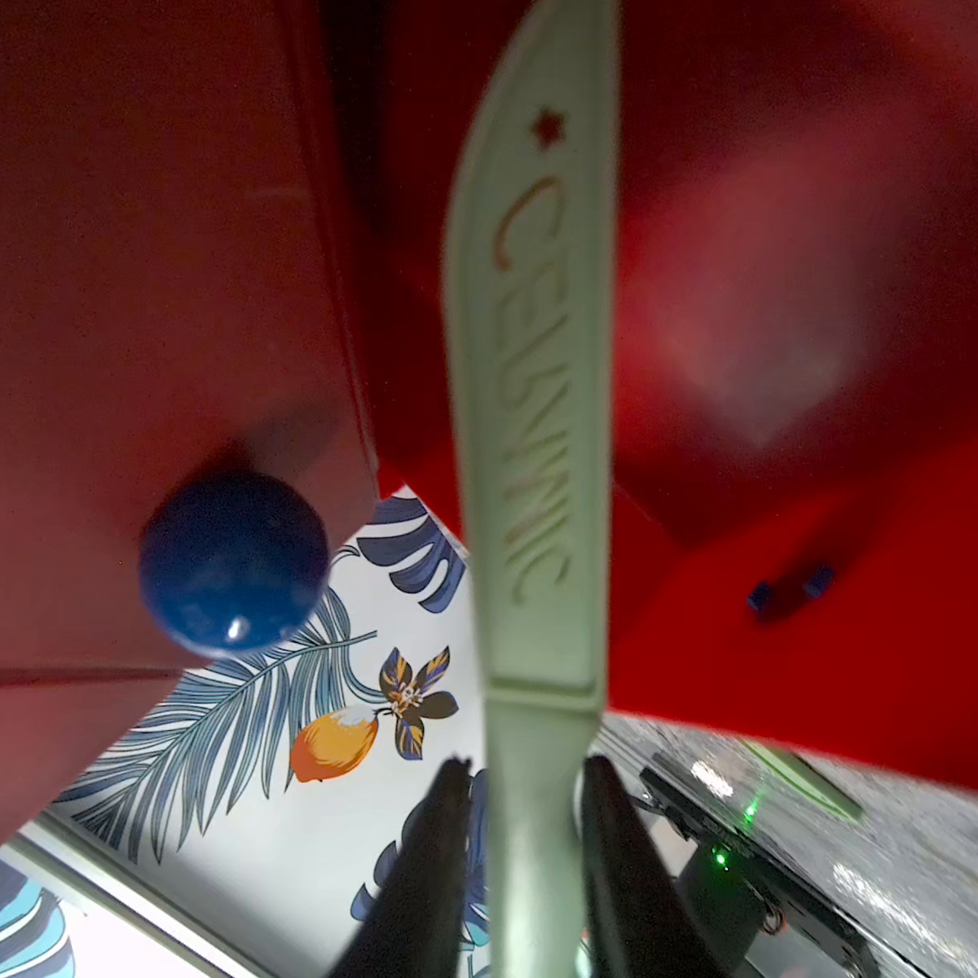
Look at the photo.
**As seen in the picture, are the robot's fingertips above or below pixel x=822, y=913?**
The robot's fingertips appear above pixel x=822, y=913 in the picture.

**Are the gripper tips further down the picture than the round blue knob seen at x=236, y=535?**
Yes.

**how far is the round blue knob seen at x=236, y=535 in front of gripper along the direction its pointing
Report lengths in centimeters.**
About 1.2 cm.

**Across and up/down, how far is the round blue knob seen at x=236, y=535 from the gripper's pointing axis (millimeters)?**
Go 48 mm left and 41 mm up.

